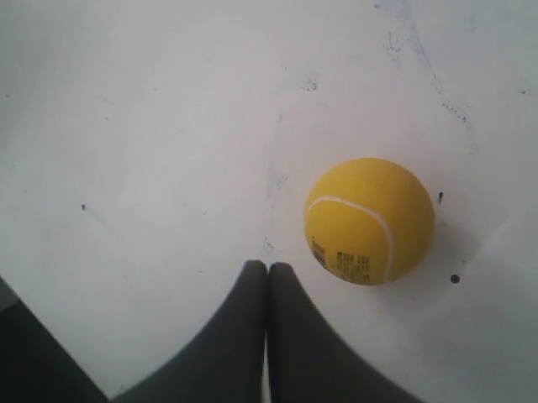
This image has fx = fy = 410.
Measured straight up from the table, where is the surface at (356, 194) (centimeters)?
Its height is 5.7 cm.
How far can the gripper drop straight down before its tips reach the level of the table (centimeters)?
I'd estimate 11.7 cm.
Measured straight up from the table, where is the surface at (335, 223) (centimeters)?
Its height is 5.7 cm.
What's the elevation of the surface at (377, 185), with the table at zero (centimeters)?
Its height is 5.5 cm.
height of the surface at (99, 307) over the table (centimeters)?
It's 0.0 cm up.
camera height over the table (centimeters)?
The camera is at 23.5 cm.
